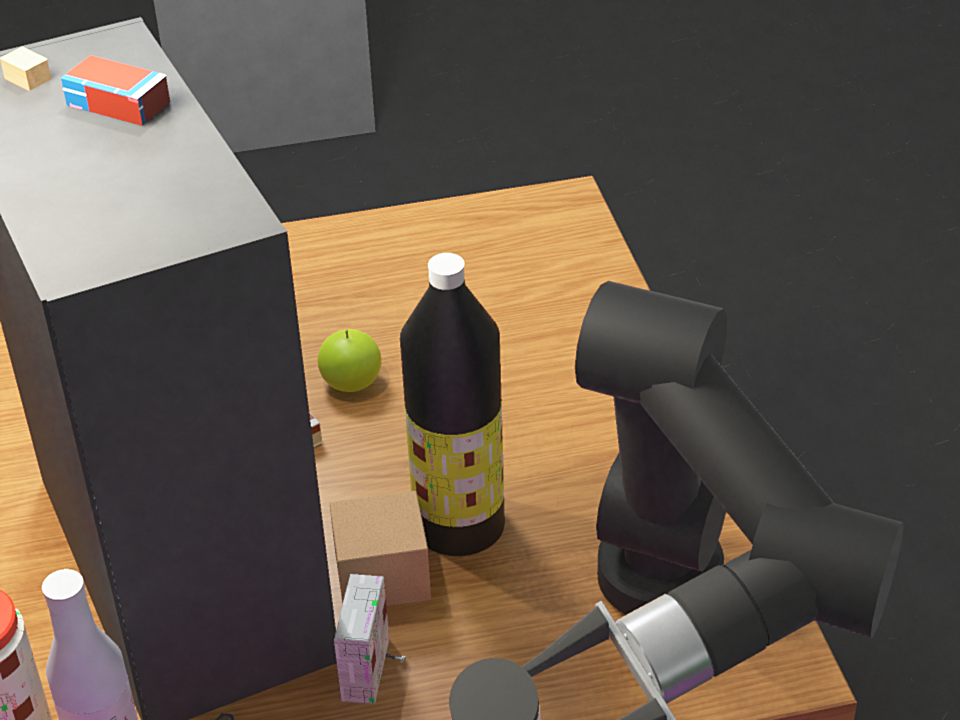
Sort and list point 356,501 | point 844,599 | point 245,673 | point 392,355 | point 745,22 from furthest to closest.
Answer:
1. point 745,22
2. point 392,355
3. point 356,501
4. point 245,673
5. point 844,599

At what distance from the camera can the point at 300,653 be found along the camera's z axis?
1.498 meters

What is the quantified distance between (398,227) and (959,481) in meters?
1.145

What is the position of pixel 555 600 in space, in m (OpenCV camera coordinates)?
(0.069, 0.220, 1.577)

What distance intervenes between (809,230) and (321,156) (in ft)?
3.233

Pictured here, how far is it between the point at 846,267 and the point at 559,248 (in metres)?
1.293

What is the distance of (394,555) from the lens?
153.5 centimetres

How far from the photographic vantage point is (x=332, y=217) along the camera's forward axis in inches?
80.83

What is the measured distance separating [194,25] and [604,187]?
85.0 centimetres

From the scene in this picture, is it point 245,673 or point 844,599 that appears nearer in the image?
point 844,599

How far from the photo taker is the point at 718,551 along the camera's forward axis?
1.570 m

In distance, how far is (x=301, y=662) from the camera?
4.938 feet

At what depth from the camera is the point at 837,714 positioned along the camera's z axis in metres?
1.485

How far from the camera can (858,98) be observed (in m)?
3.592

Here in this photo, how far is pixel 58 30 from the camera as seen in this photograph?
3.910m

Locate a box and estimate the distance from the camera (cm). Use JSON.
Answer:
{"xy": [116, 90], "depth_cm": 133.2}

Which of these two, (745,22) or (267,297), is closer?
(267,297)

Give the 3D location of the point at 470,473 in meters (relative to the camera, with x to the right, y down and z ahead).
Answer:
(-0.009, 0.103, 1.556)
